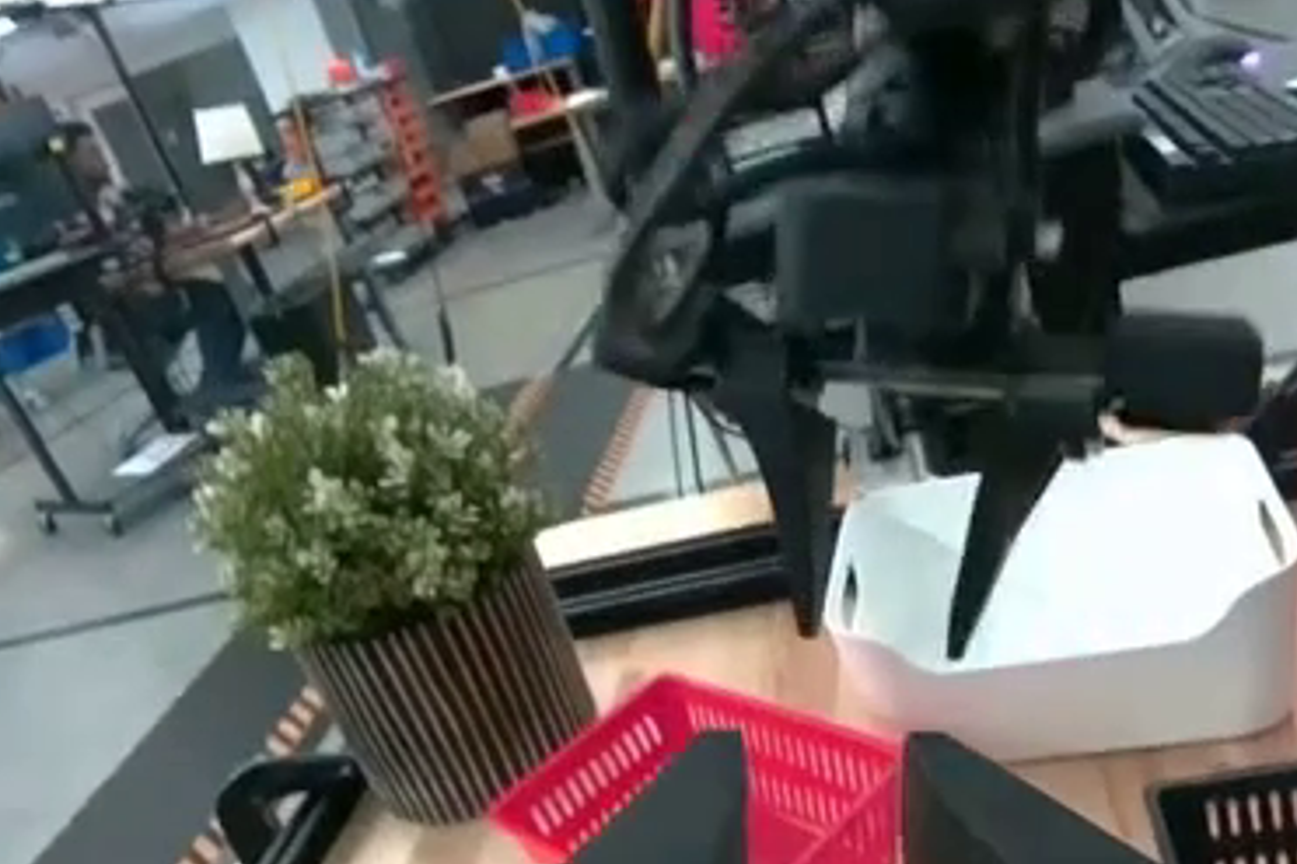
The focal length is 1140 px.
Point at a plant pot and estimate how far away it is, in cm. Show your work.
Position in the image: (456, 673)
Edge pixels: (353, 749), (574, 652)
Size in the image = √((574 − 353)² + (749 − 652)²) = 241 px
True size ≈ 12.4 cm
Distance = focal length × true size / size in the image = 1140 × 12.4 / 241 = 58.7 cm
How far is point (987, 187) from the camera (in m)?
0.274
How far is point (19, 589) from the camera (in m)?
3.992
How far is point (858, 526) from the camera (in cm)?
59.0
